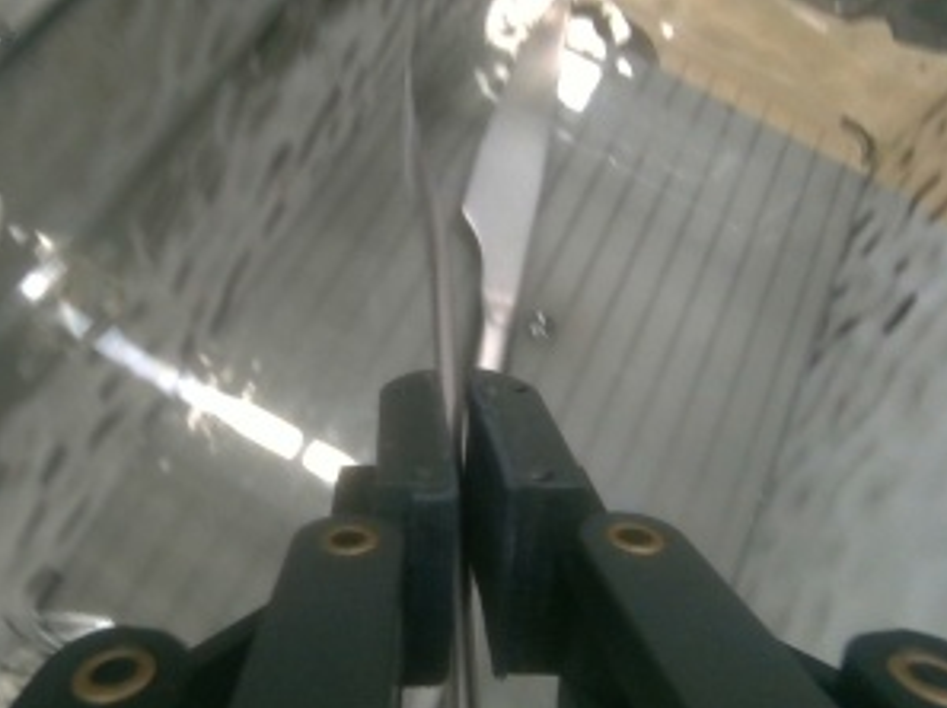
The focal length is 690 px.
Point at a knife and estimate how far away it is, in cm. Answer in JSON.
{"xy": [511, 151], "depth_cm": 21.0}
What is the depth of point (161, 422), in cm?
17.0
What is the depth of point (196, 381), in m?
0.175
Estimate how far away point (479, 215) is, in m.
0.202
